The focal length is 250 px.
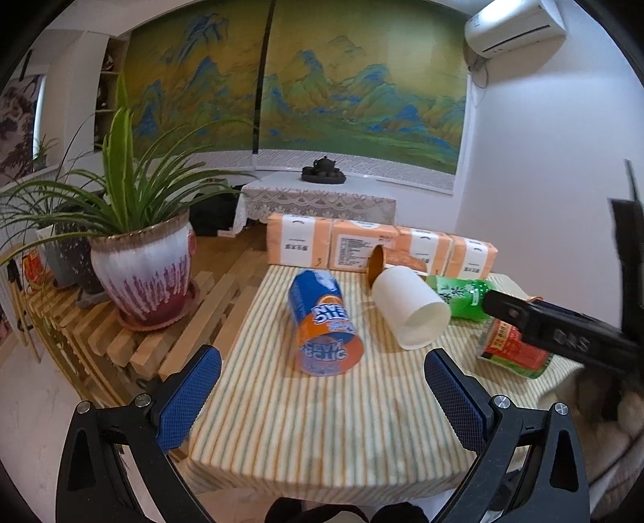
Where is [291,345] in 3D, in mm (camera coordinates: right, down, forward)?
(-37, 84, 280)

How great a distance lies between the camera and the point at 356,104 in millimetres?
1406

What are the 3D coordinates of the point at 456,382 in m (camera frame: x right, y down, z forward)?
(0.052, 0.043, 0.080)

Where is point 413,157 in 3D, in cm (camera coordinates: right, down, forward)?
(65.7, -84.2, 157.0)

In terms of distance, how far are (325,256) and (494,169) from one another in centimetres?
150.4

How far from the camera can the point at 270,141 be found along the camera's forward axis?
1565 mm

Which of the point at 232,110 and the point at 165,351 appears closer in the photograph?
the point at 165,351

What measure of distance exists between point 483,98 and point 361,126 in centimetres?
98.9

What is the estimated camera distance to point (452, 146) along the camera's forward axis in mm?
1487

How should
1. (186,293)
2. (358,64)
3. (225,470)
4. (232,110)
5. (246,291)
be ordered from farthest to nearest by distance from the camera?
(232,110), (358,64), (246,291), (186,293), (225,470)

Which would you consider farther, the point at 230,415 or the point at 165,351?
the point at 165,351

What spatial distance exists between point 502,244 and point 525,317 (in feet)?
4.689

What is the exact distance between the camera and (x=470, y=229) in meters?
1.565

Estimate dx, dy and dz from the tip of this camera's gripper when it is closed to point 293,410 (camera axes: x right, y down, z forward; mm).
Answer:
(-28, 93, 75)

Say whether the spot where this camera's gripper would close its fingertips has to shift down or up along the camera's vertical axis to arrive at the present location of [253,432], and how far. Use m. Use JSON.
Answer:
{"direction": "down", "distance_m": 0.104}

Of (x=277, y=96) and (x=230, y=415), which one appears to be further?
(x=277, y=96)

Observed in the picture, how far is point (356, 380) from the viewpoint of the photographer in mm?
244

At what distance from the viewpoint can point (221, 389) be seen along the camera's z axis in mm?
213

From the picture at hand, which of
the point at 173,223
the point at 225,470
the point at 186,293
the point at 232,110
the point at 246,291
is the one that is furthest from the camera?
the point at 232,110

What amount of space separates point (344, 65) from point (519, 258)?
5.411 ft

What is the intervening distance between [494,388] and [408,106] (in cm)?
179.3

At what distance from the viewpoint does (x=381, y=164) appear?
1617mm

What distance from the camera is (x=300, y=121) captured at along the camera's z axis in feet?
4.888

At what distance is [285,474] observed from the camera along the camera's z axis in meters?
0.148

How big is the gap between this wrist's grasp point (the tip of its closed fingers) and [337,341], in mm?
96

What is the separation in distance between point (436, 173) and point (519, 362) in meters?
1.752

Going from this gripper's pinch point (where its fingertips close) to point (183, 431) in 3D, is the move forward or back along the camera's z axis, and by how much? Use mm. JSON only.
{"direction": "back", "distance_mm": 65}
